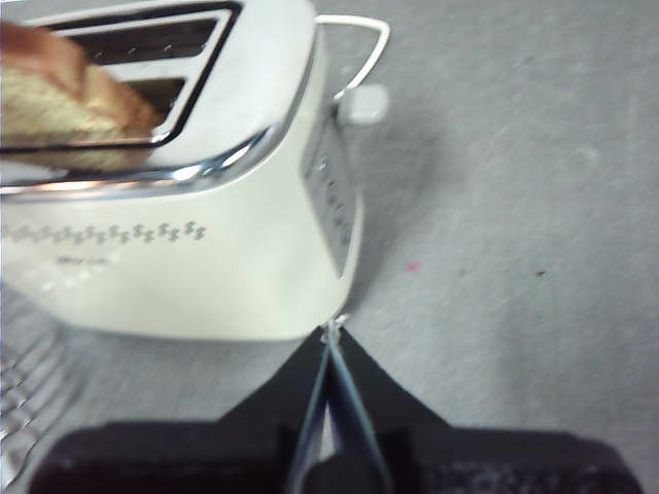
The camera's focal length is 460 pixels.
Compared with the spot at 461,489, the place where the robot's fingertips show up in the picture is higher.
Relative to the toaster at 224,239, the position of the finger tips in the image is lower.
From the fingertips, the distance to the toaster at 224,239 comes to 11.1 centimeters.
